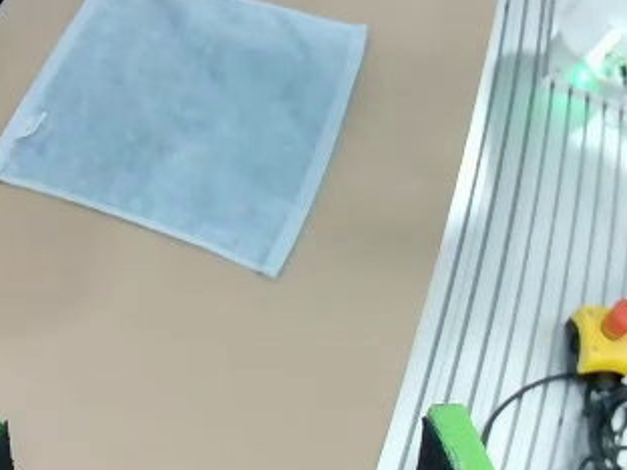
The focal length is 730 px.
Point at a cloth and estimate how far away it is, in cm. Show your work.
Position in the image: (185, 107)
Edge pixels: (39, 76), (328, 155)
Size in pixels = √((328 − 39)² + (155 − 76)²) = 300 px
True size ≈ 34.7 cm
Depth = focal length × true size / size in pixels = 730 × 34.7 / 300 = 84.4 cm
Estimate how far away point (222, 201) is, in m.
0.764
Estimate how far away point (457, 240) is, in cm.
90.1
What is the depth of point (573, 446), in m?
0.790
